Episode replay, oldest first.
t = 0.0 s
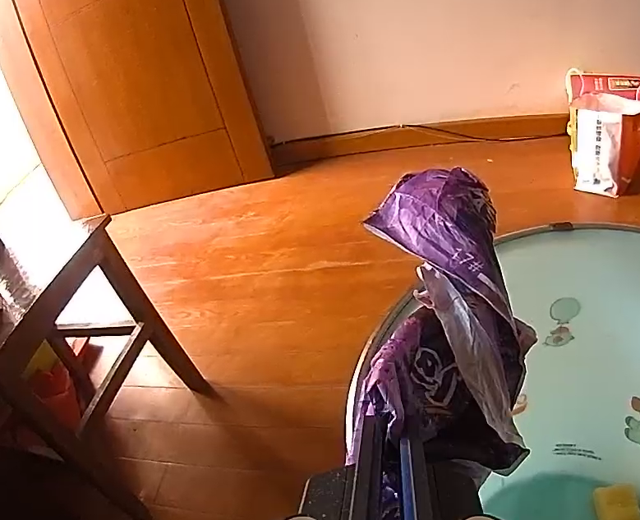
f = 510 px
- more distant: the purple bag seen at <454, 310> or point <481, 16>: Point <481, 16>.
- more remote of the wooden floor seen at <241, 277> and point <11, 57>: Point <11, 57>.
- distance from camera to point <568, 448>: 0.33 m.
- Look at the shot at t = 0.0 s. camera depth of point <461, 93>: 1.63 m.
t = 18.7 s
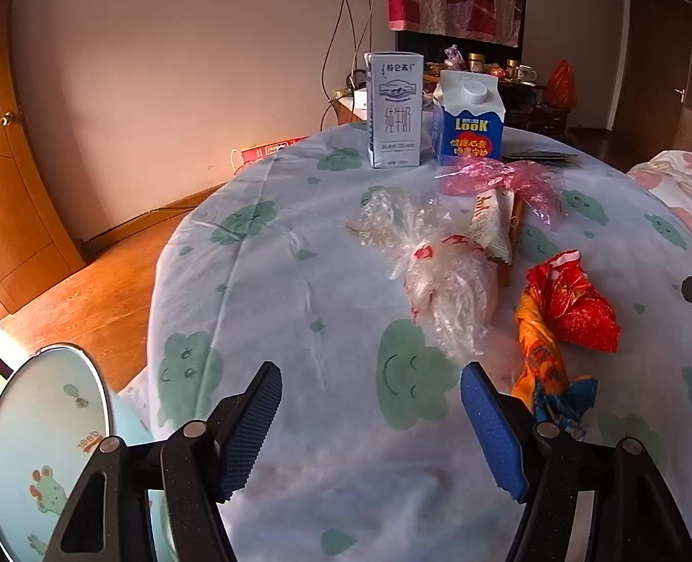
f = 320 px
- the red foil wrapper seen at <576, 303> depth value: 0.16 m.
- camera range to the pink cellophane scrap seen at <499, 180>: 0.25 m.
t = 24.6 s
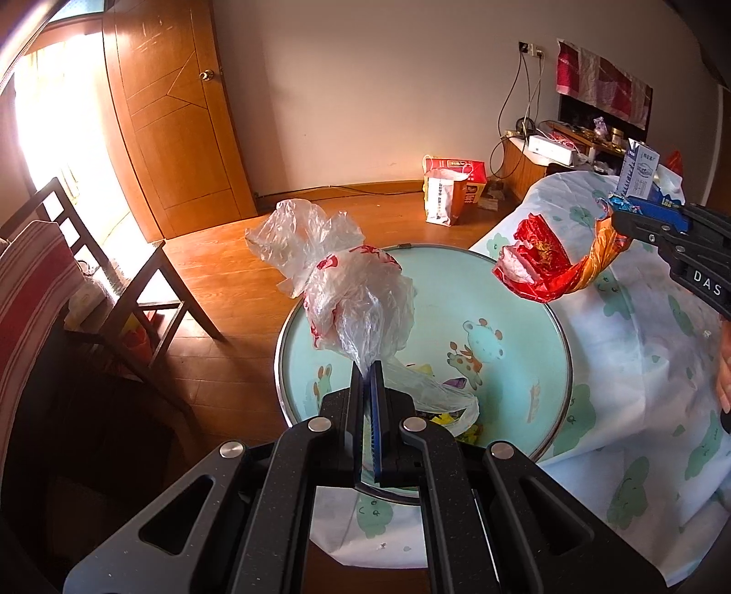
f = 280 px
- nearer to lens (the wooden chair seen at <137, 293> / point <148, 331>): The wooden chair seen at <137, 293>.
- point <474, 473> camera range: 0.06 m.
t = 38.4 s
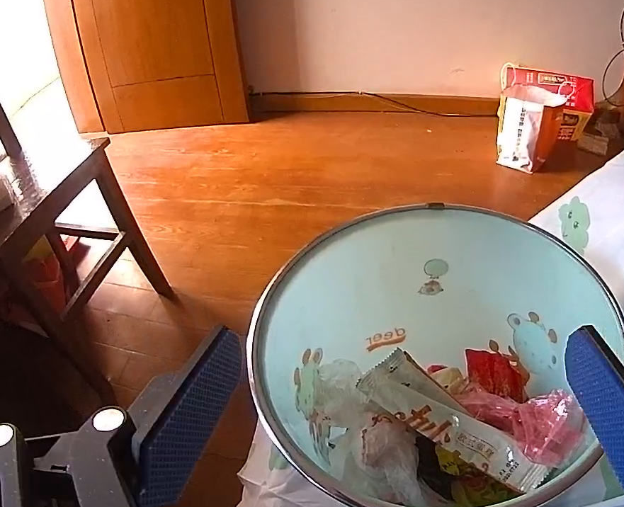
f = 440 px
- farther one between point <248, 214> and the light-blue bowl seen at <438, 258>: Point <248, 214>.
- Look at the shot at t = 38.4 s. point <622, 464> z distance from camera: 0.07 m.
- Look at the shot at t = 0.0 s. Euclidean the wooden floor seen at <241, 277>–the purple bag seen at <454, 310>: 1.29 m.
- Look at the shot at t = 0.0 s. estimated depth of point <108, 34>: 1.57 m.
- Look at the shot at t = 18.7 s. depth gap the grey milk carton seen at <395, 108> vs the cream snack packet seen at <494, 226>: 0.09 m.
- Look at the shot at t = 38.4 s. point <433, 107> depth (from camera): 1.68 m.
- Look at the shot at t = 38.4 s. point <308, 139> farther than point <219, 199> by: 0.22 m.
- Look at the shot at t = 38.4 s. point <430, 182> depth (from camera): 1.37 m.
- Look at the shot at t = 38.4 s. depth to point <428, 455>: 0.33 m.
